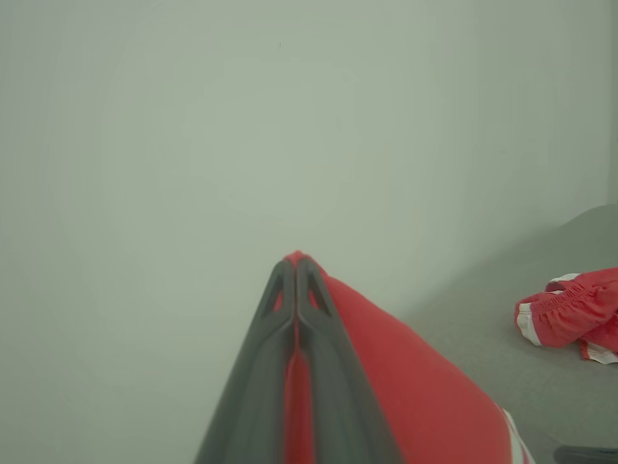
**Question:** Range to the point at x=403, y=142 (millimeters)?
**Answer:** It's roughly 742 mm from the lens.

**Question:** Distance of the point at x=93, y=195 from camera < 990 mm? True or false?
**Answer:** True

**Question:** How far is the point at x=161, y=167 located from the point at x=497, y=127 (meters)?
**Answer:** About 0.902 m apart.

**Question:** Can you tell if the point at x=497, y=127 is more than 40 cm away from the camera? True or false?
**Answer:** True

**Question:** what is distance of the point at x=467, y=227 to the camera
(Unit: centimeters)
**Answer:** Around 92.8 cm.

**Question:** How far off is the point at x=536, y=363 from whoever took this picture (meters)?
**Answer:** It's about 0.436 m away.

